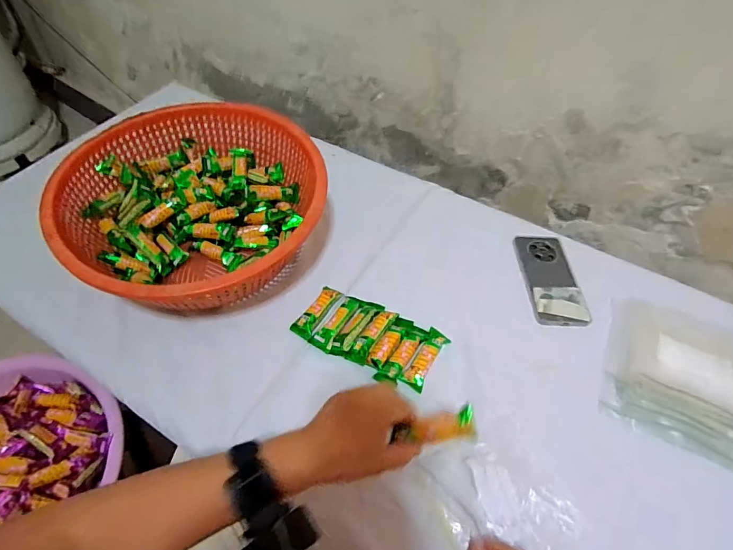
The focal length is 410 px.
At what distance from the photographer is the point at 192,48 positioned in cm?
103.3

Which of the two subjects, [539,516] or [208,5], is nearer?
[539,516]

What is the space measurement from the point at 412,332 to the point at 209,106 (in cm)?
47.7

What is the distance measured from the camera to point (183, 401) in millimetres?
488

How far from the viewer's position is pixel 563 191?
83.5 cm

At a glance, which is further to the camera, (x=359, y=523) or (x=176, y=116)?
(x=176, y=116)

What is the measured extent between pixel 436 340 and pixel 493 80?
48.8cm

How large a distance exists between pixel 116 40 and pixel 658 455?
1.524 meters

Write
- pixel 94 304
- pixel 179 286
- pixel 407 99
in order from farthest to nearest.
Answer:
1. pixel 407 99
2. pixel 94 304
3. pixel 179 286

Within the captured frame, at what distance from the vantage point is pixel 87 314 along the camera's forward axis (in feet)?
1.728

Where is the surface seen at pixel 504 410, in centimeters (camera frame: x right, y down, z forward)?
(16.6, 16.6, 52.3)

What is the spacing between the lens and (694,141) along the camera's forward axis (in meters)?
0.688

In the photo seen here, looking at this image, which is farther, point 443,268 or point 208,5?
point 208,5

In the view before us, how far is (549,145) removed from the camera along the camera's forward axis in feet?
2.581

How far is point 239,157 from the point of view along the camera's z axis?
64.0cm

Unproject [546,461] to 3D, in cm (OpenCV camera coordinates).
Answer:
(20.2, 21.2, 49.3)

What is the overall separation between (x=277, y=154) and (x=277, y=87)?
1.348ft

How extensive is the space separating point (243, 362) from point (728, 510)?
1.857 ft

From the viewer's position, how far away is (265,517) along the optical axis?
0.328 meters

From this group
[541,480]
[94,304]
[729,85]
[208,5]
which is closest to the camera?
[541,480]

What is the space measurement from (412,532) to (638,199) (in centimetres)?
68.0

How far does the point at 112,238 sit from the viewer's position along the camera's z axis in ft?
1.768

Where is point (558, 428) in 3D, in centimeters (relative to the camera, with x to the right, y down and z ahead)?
(22.6, 18.3, 51.7)
